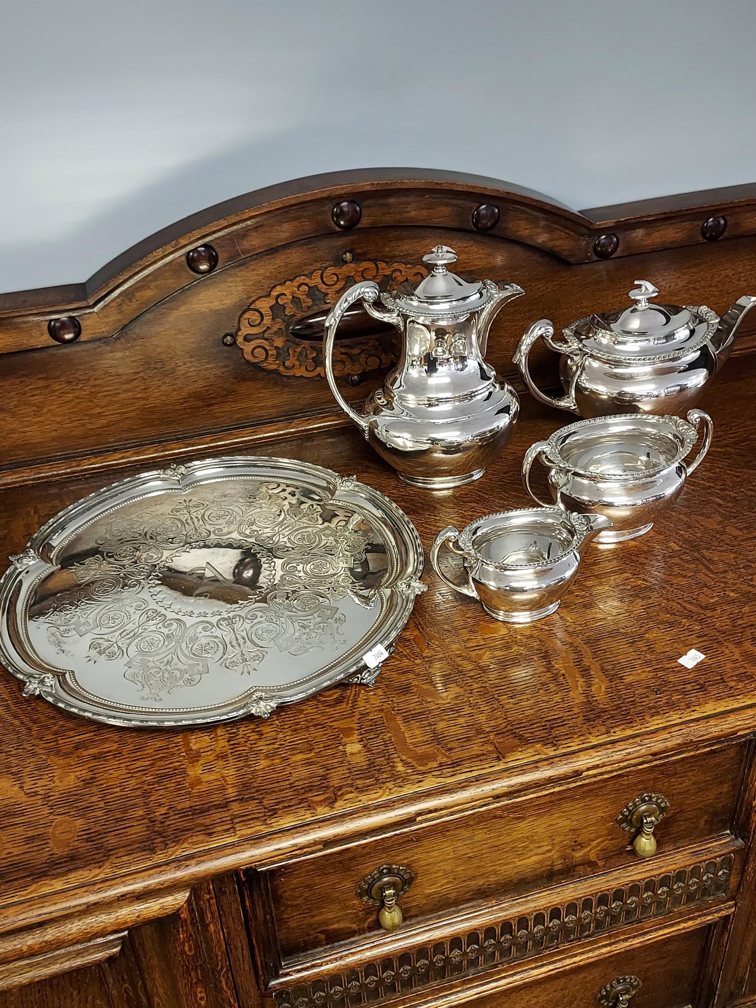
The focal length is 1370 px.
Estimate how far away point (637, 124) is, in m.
1.501
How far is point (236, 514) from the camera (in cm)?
135.2
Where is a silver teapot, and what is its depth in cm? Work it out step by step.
Location: (434, 376)
Endpoints: (425, 255), (442, 489)
Apparent size = √((442 − 425)² + (489 − 255)²) = 235 px
Actual size ≈ 22.8 cm
Depth = focal length × actual size ÷ apparent size = 1370 × 22.8 ÷ 235 = 132.9 cm
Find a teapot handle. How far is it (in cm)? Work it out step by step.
Location: (329, 339)
Endpoints: (347, 415), (361, 280)
Apparent size = √((361 − 347)² + (415 − 280)²) = 136 px
Actual size ≈ 13.2 cm
Depth = focal length × actual size ÷ apparent size = 1370 × 13.2 ÷ 136 = 133.0 cm
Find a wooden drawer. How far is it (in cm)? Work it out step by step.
Location: (503, 849)
Endpoints: (269, 913), (741, 780)
Apparent size = √((741 − 269)² + (913 − 780)²) = 490 px
Actual size ≈ 41.9 cm
Depth = focal length × actual size ÷ apparent size = 1370 × 41.9 ÷ 490 = 117.1 cm
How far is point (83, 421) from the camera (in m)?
1.427
